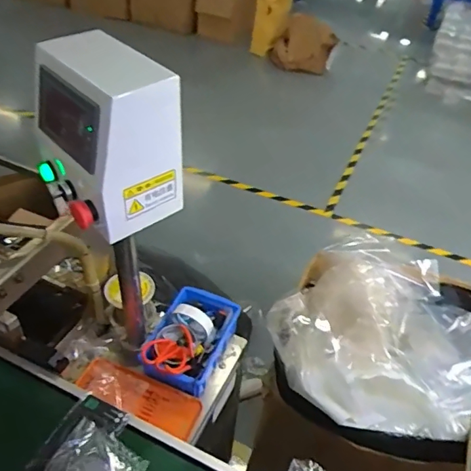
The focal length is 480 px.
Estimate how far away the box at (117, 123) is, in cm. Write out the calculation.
Endpoints: (108, 34), (109, 244)
Physical size ≈ 27.7 cm
Apparent size = √((109 - 108)² + (244 - 34)²) = 210 px
Distance = focal length · physical size / apparent size = 480 · 27.7 / 210 = 63.3 cm
